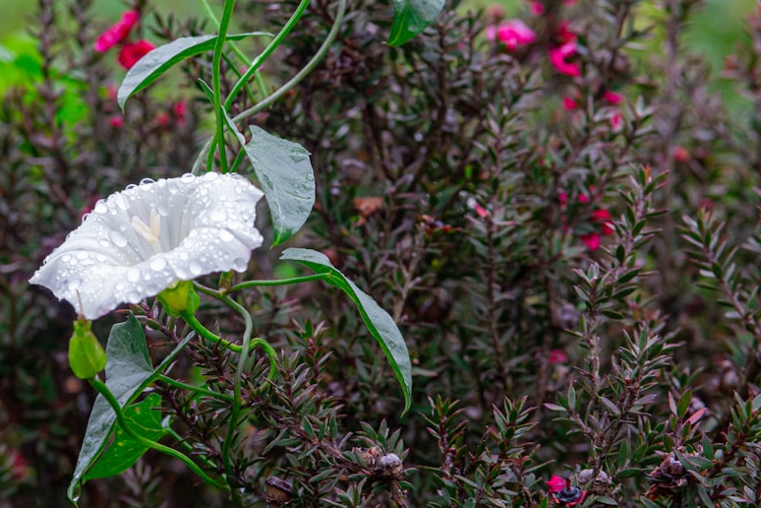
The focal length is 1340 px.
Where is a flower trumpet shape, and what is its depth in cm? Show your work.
Pixel: (154, 241)
Edges: (32, 283), (261, 196)
Size in the image = √((261 - 32)² + (283 - 196)²) = 245 px
Real size ≈ 6.0 cm
Distance = focal length · real size / size in the image = 1340 · 6.0 / 245 = 32.8 cm
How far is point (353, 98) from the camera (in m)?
0.446
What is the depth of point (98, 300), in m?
0.309
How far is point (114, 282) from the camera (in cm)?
31.3
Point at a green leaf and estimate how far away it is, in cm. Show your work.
Pixel: (369, 316)
Edges: (308, 249), (412, 391)
Size in the image = √((412 - 308)² + (391 - 249)²) = 176 px
Real size ≈ 4.3 cm
Distance = focal length · real size / size in the image = 1340 · 4.3 / 176 = 32.7 cm
